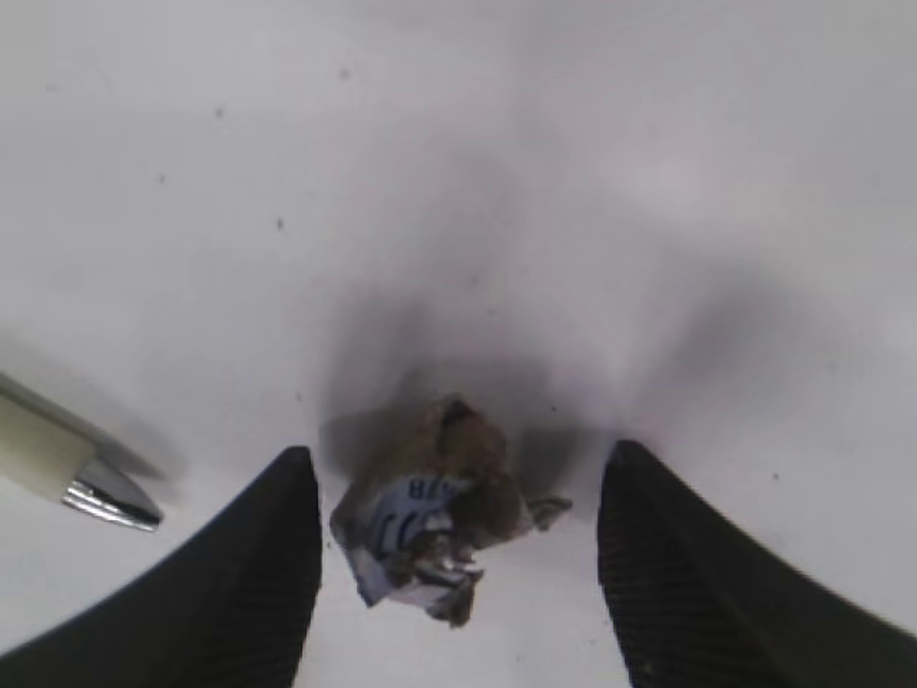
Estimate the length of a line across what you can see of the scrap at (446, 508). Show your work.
True span ≈ 3.3 cm
Edges: (364, 599), (508, 441)
Span in pixels = √((508 - 364)² + (599 - 441)²) = 214 px
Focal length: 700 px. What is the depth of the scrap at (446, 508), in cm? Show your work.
Distance from the camera = focal length × true span / span in pixels = 700 × 3.3 / 214 = 10.8 cm
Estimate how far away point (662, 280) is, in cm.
10.8
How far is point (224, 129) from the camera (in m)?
0.104
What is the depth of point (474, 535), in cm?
10.7
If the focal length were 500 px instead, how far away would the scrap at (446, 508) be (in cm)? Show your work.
Distance from the camera = focal length × true span / span in pixels = 500 × 3.3 / 214 = 7.7 cm
